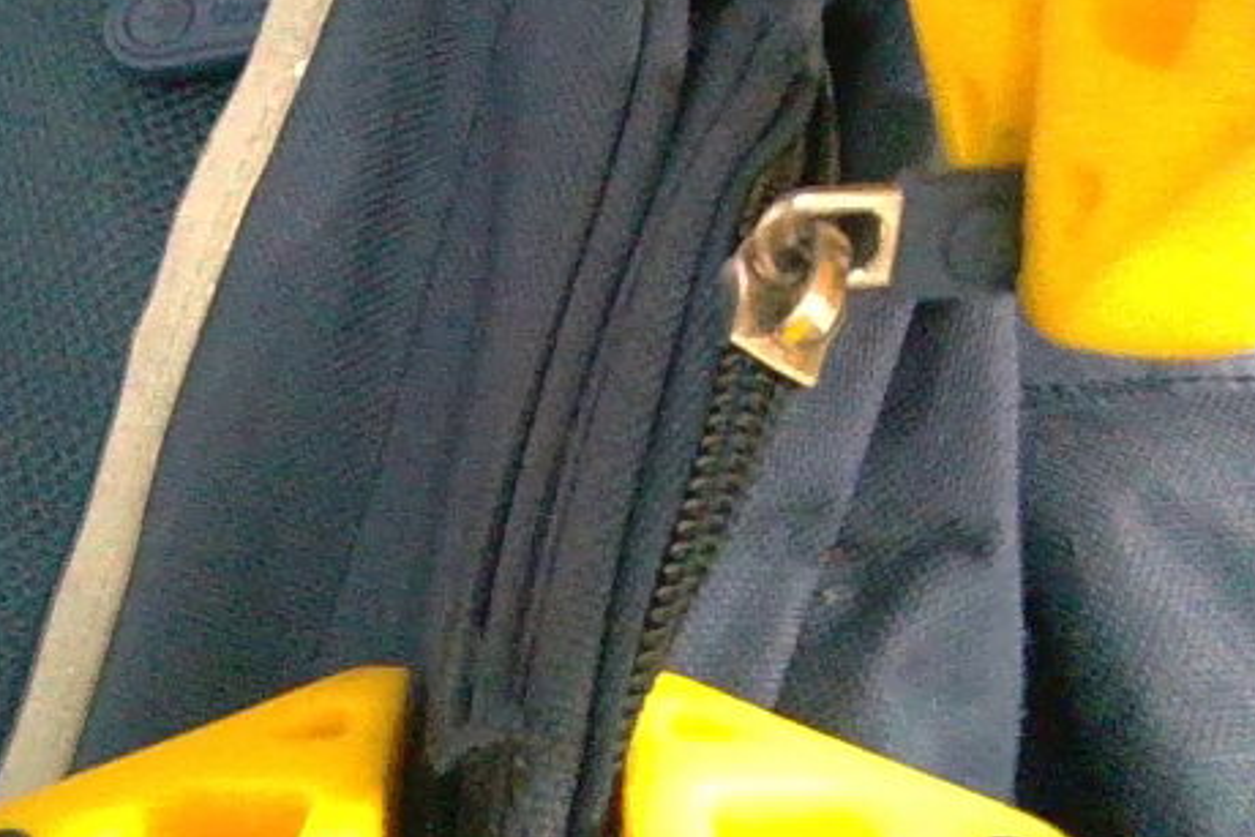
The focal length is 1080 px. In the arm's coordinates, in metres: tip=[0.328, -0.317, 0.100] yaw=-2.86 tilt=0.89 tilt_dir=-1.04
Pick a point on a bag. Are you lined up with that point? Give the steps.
Bag: at (205, 162)
Where the gripper would land if lowered straight down: (504, 727)
Error right in the picture: about -0.034 m
Error up in the picture: about 0.061 m
Picture right, in the arm's axes = (cos(yaw), sin(yaw)) = (cos(-2.86), sin(-2.86)) = (-0.961, -0.278)
Picture up, in the arm's axes = (-sin(yaw), cos(yaw)) = (0.278, -0.961)
Move = error right * picture right + error up * picture up = -0.034 * (-0.961, -0.278) + 0.061 * (0.278, -0.961) = (0.050, -0.049) m
Goal = tip + move = (0.328, -0.317) + (0.050, -0.049) = (0.378, -0.366) m
Length of the move = sqrt(0.050^2 + (-0.049)^2) = 0.070 m
Lined up (within 0.02 m)? 0.070 >= 0.02, so no
